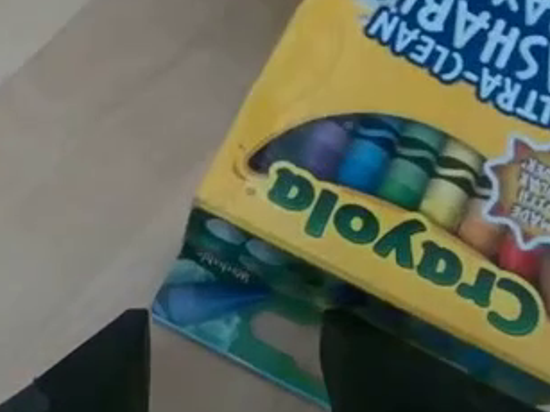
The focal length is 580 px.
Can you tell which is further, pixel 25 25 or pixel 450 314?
pixel 25 25

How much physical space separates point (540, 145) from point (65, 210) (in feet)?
0.315

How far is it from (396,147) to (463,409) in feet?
0.177

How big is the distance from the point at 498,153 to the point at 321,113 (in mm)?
33

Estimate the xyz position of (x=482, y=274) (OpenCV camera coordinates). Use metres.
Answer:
(0.036, 0.012, 0.107)

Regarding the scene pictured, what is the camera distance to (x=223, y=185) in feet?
0.343

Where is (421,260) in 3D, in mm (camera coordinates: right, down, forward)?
(25, 10, 106)

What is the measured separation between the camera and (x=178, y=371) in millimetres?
118

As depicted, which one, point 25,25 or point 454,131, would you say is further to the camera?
point 25,25

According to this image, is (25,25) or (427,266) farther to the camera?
(25,25)

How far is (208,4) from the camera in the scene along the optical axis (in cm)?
14.5

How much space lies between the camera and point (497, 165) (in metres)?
0.114

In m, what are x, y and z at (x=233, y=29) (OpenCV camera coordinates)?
(-0.011, -0.043, 0.144)

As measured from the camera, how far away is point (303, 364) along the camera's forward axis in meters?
0.123

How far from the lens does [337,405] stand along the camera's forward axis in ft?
0.323

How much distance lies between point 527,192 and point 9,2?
0.122 meters

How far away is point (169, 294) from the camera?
12.2 cm

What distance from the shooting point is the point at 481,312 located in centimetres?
10.5

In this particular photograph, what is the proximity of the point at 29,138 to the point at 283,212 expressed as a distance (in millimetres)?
64

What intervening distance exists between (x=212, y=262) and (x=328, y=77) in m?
0.043

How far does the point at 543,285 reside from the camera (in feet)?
0.356
